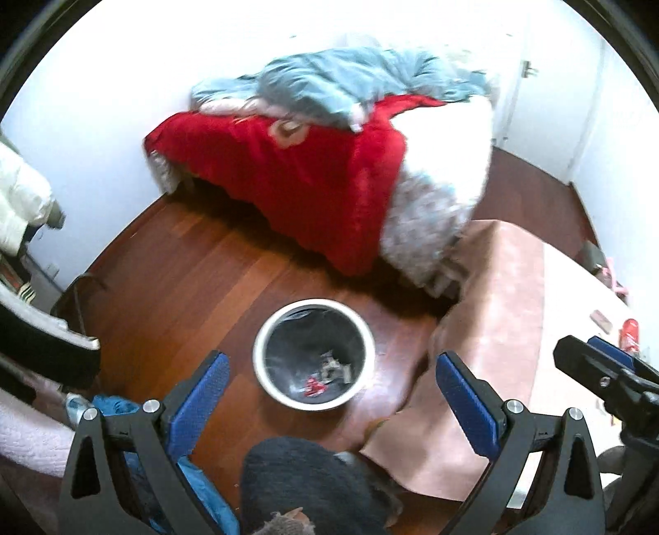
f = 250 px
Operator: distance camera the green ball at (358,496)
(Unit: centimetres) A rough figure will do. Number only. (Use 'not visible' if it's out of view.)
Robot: not visible
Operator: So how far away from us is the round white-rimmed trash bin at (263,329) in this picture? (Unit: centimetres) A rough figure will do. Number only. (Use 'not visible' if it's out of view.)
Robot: 54
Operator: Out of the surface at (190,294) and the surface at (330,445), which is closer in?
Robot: surface at (330,445)
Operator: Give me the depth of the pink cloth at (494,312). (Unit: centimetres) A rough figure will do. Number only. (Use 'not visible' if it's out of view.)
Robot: 37
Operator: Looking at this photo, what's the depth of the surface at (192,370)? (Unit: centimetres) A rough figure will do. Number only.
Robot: 74
